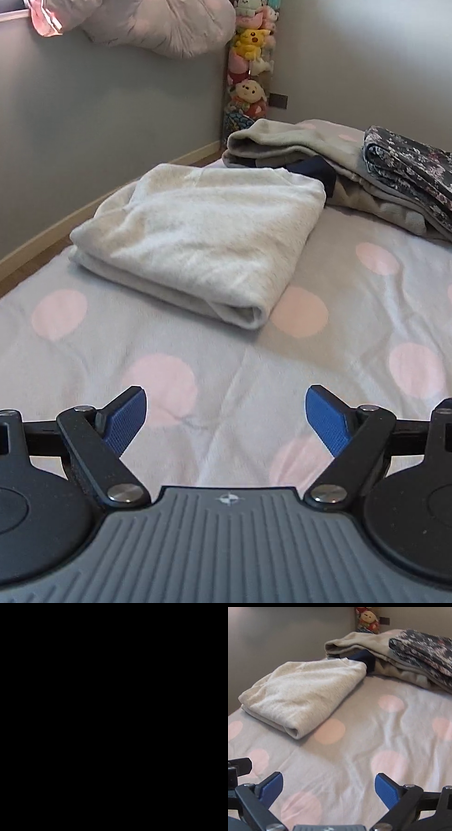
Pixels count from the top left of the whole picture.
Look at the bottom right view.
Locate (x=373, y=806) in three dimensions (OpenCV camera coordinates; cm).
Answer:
(5.5, 13.6, 26.0)

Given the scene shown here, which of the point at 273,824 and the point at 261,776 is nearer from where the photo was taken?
the point at 273,824

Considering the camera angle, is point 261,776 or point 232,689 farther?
point 232,689

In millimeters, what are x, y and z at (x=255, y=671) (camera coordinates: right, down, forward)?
(-613, -360, 1203)

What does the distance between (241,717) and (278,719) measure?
167 millimetres

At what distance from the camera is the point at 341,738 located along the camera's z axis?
37.1 centimetres

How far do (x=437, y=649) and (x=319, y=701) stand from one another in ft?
1.38

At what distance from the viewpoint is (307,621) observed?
136.5 cm

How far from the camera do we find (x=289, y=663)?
1.774 feet

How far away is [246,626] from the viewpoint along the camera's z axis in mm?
993

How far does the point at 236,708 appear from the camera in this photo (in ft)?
3.91

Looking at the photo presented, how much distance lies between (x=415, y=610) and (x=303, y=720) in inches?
71.86

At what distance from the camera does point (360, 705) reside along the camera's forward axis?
44.6 cm

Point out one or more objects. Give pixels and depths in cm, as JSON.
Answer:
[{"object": "bed", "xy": [418, 723], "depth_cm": 38.8}, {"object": "cream garment", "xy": [298, 694], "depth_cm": 39.5}]

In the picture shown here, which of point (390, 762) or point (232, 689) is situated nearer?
point (390, 762)

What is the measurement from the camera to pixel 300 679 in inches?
17.87

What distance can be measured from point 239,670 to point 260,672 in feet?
0.58

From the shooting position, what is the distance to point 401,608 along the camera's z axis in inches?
62.60
